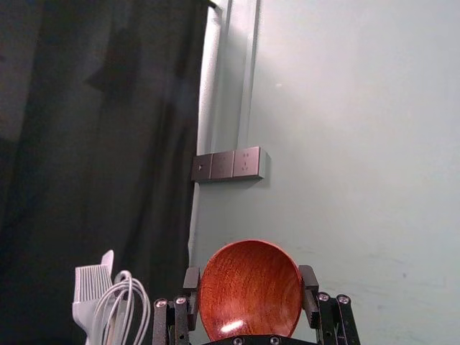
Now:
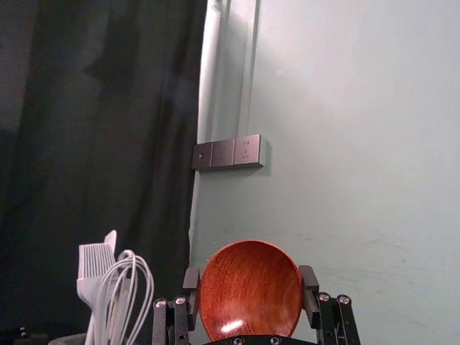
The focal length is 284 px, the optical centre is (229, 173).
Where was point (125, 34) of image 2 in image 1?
[126, 47]
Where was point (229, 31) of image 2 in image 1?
[229, 44]
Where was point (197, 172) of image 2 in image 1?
[196, 183]
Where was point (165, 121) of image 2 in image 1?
[165, 133]
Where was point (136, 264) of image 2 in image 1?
[132, 287]
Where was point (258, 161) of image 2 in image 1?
[257, 173]
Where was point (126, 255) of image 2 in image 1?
[123, 277]
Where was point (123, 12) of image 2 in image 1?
[125, 26]
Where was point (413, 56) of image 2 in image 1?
[411, 70]
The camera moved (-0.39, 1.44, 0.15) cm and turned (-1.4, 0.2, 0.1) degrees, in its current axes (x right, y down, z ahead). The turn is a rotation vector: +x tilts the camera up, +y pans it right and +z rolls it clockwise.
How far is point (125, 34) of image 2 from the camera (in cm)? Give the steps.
Same point in image 1: (126, 47)
Lens distortion: small
With the camera's turn undone = (126, 47) rotated by (1.4, -0.2, -0.1) degrees = (123, 39)
Parallax in y = 39 − 34 = 5 px, too small to triangulate
Depth by eye ≈ 88.9 cm
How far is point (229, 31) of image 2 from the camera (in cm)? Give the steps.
Same point in image 1: (229, 44)
Lens distortion: small
With the camera's turn undone = (229, 44) rotated by (1.4, -0.2, -0.1) degrees = (228, 36)
Parallax in y = 36 − 31 = 5 px, too small to triangulate
Depth by eye ≈ 105.7 cm
